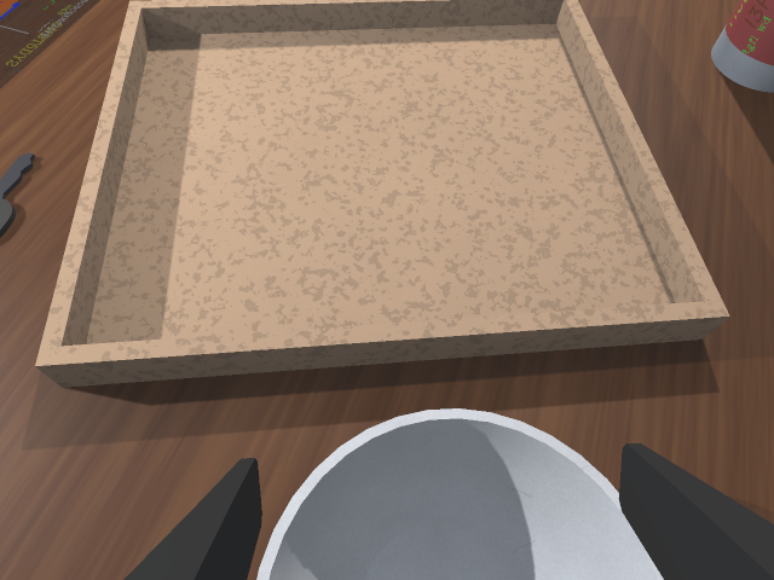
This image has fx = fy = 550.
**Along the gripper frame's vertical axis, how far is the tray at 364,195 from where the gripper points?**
Around 1.7 inches up, I think.

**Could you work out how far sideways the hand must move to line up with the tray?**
Looks like 0.6 inches left.

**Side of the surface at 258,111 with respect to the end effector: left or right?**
It's left for the surface at 258,111.

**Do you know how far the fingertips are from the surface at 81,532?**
That's about 5.3 inches.

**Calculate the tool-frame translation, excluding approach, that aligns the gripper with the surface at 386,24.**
Slide 0.2 inches left and 5.2 inches up.

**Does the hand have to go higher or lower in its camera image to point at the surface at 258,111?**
It has to go up to point at the surface at 258,111.

